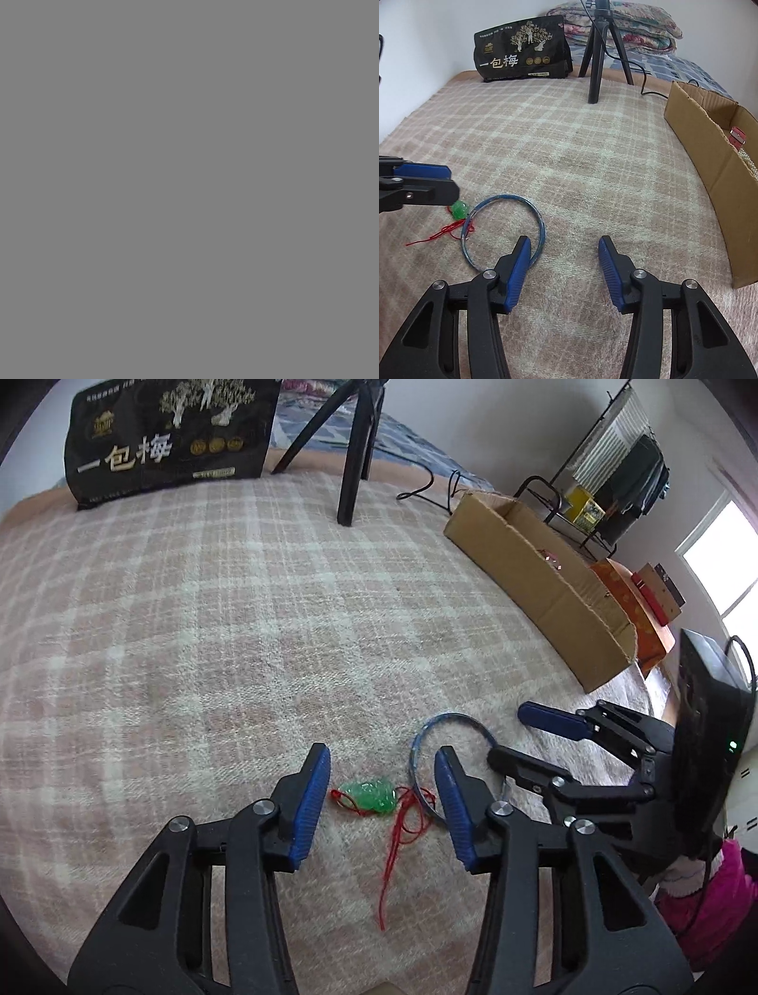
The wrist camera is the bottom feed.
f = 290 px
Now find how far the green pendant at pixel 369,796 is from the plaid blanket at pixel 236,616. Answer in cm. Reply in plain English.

~12.5 centimeters

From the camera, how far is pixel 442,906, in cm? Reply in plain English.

About 11.4 centimeters from the camera.

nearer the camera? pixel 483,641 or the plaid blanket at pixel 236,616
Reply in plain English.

The plaid blanket at pixel 236,616 is closer.

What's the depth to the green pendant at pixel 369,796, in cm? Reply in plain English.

I'd estimate 13.2 centimeters.

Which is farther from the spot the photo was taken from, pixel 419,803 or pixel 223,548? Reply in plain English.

Pixel 223,548 is the more distant one.

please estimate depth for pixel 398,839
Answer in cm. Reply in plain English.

Depth: 12.7 centimeters.

